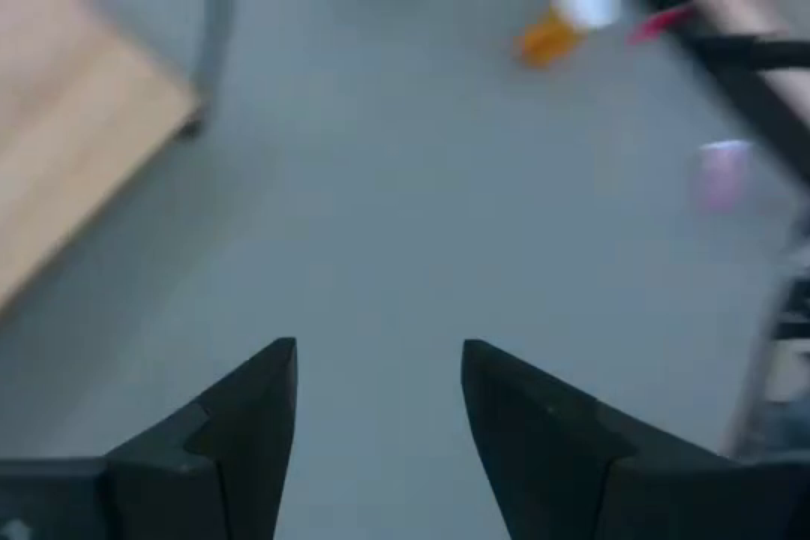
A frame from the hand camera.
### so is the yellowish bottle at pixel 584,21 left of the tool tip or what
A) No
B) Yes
A) No

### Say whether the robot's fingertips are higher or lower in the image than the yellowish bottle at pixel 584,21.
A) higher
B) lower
B) lower

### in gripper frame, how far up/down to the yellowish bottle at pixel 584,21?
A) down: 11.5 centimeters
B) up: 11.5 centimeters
B) up: 11.5 centimeters

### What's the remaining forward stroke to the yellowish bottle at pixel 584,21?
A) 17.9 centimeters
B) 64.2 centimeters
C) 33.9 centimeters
C) 33.9 centimeters

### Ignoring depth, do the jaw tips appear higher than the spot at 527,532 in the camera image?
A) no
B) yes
B) yes

